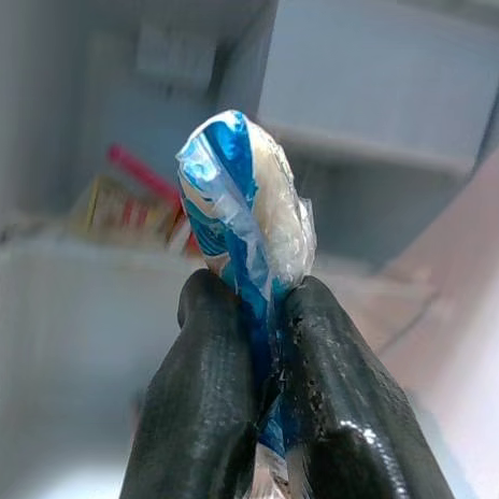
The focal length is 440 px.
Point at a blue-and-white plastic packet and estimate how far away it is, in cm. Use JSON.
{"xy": [252, 225], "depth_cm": 7.6}
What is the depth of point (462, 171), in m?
0.328
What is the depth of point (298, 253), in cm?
8.0
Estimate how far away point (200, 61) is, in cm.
44.5
